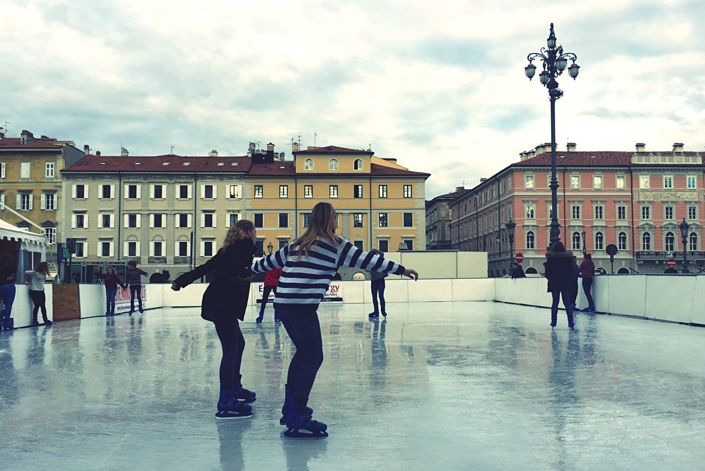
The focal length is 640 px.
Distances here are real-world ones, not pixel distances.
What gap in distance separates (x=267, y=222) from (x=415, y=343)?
54.7 m

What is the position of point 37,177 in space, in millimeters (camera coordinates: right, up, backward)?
(-31095, 5676, -63406)

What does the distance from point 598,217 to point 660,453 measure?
227 feet

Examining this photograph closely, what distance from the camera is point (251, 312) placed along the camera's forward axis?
70.2 ft

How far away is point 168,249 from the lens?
63.1 metres

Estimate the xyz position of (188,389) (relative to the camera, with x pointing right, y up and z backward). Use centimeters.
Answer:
(-165, -155, -649)

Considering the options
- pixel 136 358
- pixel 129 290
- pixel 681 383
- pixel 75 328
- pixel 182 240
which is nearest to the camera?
pixel 681 383

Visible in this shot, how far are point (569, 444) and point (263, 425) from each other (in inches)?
86.1

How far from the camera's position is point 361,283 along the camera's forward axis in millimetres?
29016

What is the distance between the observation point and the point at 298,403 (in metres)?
4.49

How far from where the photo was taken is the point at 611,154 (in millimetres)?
72125

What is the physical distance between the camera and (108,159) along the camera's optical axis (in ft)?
220

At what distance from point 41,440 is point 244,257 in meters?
1.95

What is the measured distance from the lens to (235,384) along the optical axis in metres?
5.61

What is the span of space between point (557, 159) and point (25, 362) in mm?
66955

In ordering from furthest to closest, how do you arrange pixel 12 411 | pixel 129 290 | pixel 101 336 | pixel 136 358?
pixel 129 290 > pixel 101 336 > pixel 136 358 > pixel 12 411

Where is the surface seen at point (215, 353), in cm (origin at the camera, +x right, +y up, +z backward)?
(-200, -173, -939)

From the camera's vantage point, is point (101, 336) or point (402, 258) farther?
point (402, 258)

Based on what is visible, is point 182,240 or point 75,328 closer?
point 75,328

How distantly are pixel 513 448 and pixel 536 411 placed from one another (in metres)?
1.25

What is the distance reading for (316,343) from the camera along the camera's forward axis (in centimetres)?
454

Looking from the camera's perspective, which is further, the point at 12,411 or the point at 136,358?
the point at 136,358

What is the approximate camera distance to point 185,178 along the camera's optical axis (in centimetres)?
6419
